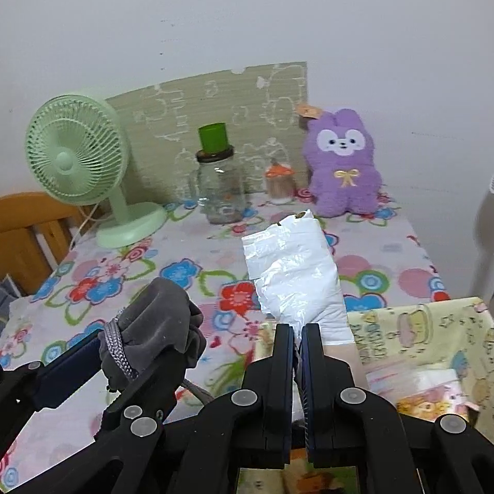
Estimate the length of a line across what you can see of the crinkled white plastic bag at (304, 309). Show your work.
Physical size ≈ 3.0 cm
Edges: (275, 320), (342, 296)
Size in pixels = √((342 − 275)² + (320 − 296)²) = 71 px
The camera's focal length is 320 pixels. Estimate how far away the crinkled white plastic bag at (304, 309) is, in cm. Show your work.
Depth = focal length × physical size ÷ size in pixels = 320 × 3.0 ÷ 71 = 13.5 cm
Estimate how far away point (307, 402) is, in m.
0.081
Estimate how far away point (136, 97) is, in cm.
58.0
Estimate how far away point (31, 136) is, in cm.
39.1
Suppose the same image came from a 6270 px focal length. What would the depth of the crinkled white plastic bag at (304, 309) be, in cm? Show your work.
Depth = focal length × physical size ÷ size in pixels = 6270 × 3.0 ÷ 71 = 264.9 cm
